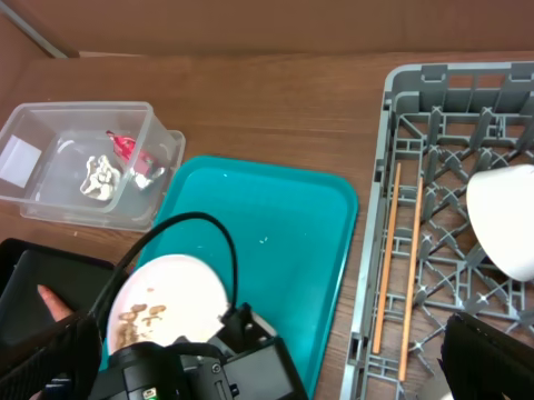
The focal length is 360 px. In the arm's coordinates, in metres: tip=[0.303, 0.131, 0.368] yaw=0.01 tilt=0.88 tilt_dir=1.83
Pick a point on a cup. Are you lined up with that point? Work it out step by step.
Cup: pixel (522, 211)
Where the gripper would land if lowered vertically: (355, 350)
Gap right in the picture: about 0.162 m
Gap up in the picture: about 0.116 m
Picture right, in the arm's axes = (cos(yaw), sin(yaw)) = (cos(0.01), sin(0.01)) = (1.000, 0.010)
Picture up, in the arm's axes = (-sin(yaw), cos(yaw)) = (-0.010, 1.000)
Move = gap right * picture right + gap up * picture up = 0.162 * (1.000, 0.010) + 0.116 * (-0.010, 1.000) = (0.161, 0.118) m
New position = tip + move = (0.303, 0.131) + (0.161, 0.118) = (0.464, 0.249) m
Distance to move = sqrt(0.161^2 + 0.118^2) = 0.200 m
Lined up (within 0.02 m)? 0.200 >= 0.02, so no
